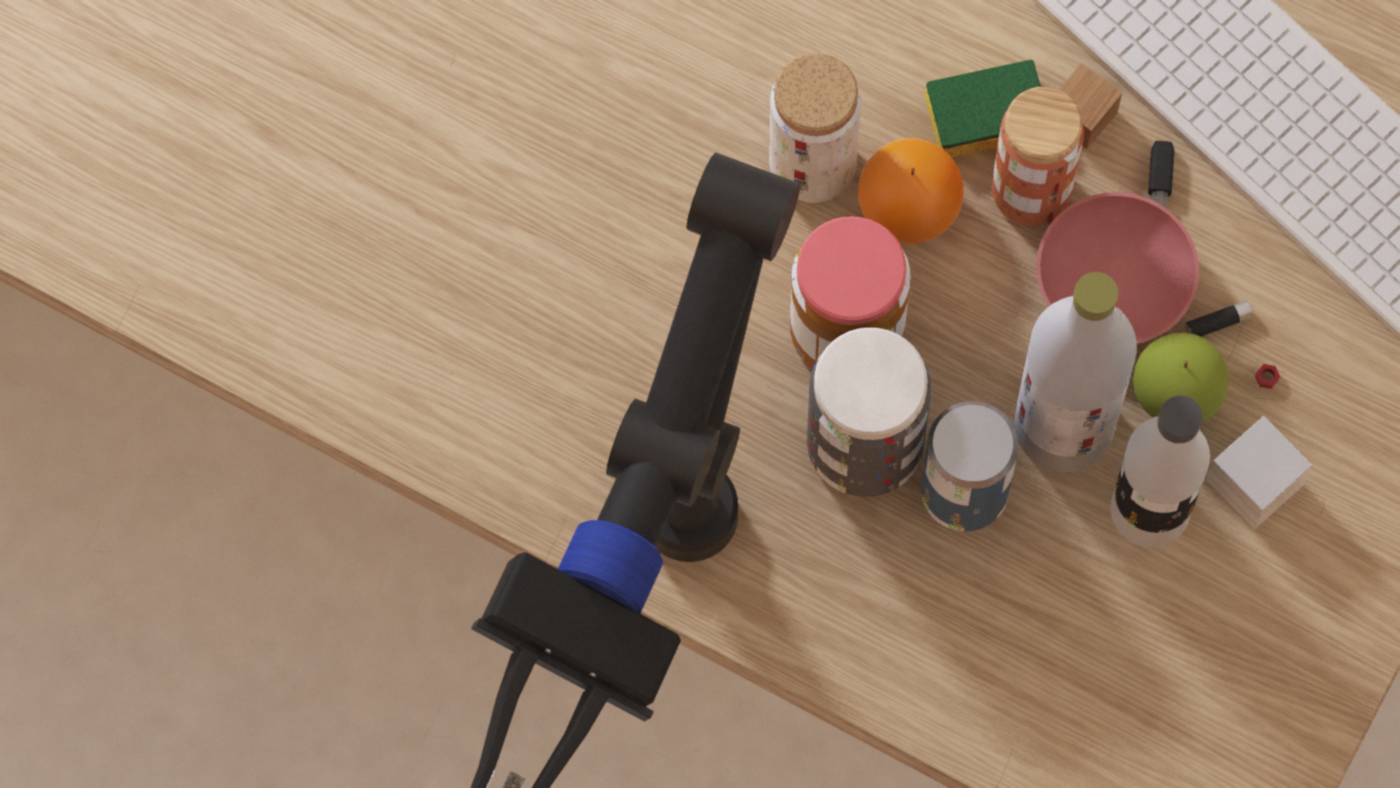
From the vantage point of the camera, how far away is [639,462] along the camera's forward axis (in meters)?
2.784

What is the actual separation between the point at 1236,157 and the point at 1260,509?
29.3 cm

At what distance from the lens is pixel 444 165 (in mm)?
3221

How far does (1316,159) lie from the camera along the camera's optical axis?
3197 mm

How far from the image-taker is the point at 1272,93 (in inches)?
126.55

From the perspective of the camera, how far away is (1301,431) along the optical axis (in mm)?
3148

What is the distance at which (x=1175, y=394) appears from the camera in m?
3.095

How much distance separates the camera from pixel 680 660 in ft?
12.281

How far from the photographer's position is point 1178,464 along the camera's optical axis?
296.2 centimetres

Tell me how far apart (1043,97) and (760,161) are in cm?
25.4

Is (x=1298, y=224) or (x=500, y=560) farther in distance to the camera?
(x=500, y=560)

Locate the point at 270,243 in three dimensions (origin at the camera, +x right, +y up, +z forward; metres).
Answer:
(-0.330, 0.116, 3.203)

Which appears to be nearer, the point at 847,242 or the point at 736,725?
the point at 847,242

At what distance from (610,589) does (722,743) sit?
999 mm

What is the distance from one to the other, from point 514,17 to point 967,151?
1.214 ft

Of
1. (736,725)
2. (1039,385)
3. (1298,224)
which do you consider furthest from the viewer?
(736,725)

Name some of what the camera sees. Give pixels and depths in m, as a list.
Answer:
- can [969, 466]: 3.015 m
- sponge [976, 105]: 3.201 m

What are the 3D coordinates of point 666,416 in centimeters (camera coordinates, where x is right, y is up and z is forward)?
(-2.2, -1.5, 278.5)
